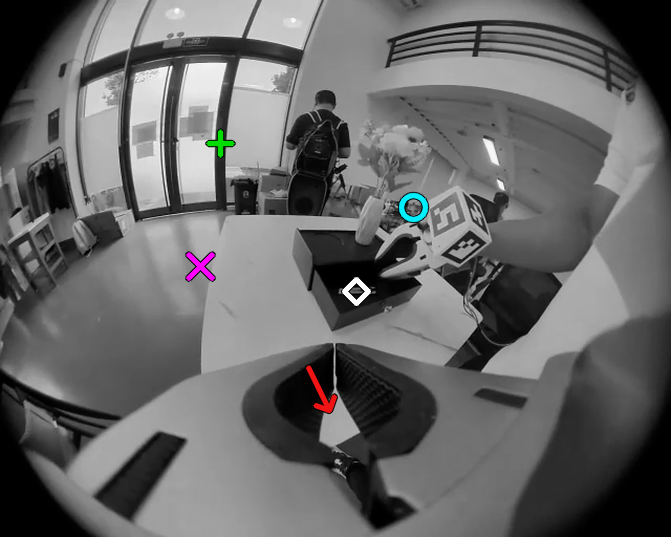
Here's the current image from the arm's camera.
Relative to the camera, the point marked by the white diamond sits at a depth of 0.36 m.
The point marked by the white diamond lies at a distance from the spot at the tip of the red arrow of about 0.24 m.
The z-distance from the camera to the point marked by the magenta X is 1.24 m.
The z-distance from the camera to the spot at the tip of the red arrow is 0.17 m.
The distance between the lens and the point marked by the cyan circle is 4.24 m.
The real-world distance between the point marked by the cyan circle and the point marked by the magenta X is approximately 5.01 m.
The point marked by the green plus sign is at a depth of 1.67 m.
